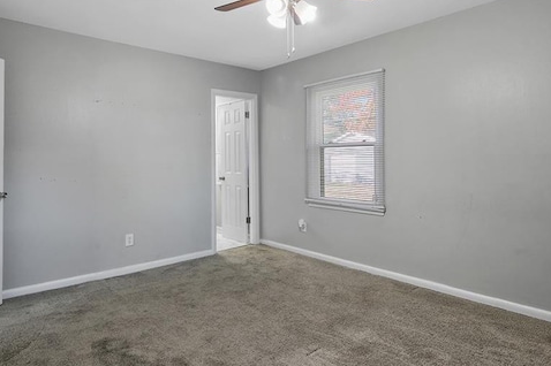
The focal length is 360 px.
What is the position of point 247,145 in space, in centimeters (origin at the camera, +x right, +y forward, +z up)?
(-39, 500, 53)

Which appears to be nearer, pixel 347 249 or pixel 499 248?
pixel 499 248

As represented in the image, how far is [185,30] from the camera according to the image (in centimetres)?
337

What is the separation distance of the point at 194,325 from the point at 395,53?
9.72 feet

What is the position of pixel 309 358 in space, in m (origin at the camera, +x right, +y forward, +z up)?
(0.21, 2.19, -1.05)

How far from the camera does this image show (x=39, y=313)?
2.90 meters

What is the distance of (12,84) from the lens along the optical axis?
126 inches

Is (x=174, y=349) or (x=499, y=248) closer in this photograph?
(x=174, y=349)

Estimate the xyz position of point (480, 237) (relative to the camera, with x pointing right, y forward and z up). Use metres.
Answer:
(1.68, 2.92, -0.45)

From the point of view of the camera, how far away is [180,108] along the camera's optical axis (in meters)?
4.21

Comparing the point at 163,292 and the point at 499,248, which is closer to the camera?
the point at 499,248

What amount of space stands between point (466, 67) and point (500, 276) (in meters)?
1.72

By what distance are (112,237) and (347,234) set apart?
97.6 inches

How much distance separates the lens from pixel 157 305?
9.95 ft

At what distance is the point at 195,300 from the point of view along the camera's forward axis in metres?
3.12

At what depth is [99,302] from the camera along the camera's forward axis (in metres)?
3.12

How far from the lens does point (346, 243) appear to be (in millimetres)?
3974

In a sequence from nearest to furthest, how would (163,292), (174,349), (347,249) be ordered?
(174,349) → (163,292) → (347,249)

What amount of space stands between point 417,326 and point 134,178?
306 cm

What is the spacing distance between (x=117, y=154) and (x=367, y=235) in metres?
2.74

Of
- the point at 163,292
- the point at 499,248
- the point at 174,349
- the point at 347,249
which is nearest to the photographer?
the point at 174,349

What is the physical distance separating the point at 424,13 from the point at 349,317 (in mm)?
2566

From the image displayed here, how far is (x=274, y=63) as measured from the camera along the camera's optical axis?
15.0 feet
